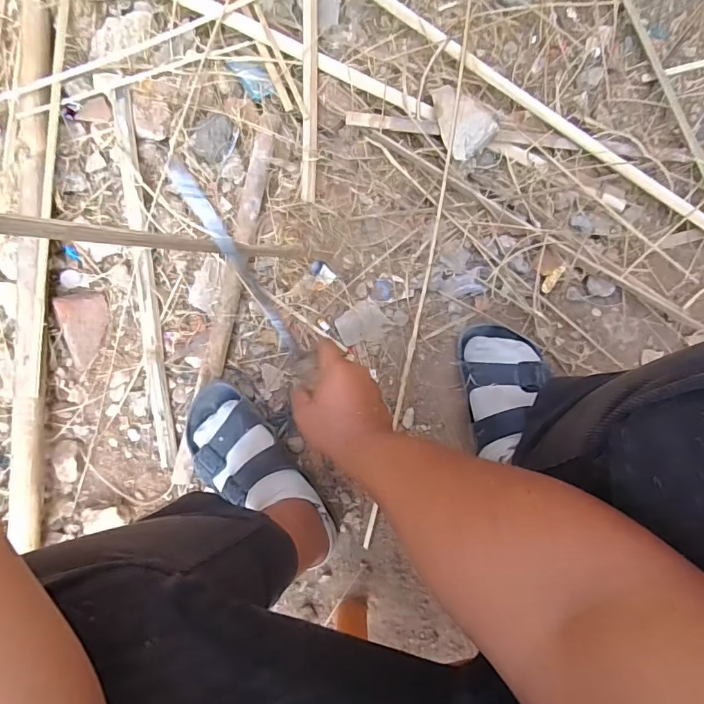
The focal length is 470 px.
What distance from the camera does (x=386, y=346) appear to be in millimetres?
634

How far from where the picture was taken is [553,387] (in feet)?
1.585

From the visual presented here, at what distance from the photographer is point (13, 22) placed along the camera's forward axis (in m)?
0.616

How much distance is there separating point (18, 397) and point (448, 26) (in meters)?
0.728

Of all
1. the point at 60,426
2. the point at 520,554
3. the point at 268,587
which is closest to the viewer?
the point at 520,554

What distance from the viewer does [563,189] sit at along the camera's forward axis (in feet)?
1.960

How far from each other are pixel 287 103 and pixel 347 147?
93mm

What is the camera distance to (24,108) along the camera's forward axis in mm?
589

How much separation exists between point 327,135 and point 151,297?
0.321 metres

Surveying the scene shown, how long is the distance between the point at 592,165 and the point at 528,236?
12.3cm

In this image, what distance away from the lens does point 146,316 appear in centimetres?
63.5

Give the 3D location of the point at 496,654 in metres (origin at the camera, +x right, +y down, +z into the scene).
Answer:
(0.075, 0.157, 0.245)

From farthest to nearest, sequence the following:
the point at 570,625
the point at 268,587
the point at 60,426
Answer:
the point at 60,426
the point at 268,587
the point at 570,625

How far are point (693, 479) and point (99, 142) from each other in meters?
0.733

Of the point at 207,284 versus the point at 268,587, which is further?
the point at 207,284

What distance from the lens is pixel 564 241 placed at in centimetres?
59.4

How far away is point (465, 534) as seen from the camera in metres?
0.273

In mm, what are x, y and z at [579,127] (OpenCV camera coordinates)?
(290, -286, 601)

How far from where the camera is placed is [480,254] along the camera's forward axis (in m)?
0.618

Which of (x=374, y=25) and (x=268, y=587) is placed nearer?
(x=268, y=587)

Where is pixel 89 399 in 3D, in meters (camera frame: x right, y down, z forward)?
(-0.364, 0.066, 0.654)

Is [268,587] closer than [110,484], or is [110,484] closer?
[268,587]

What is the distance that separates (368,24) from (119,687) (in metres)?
0.724
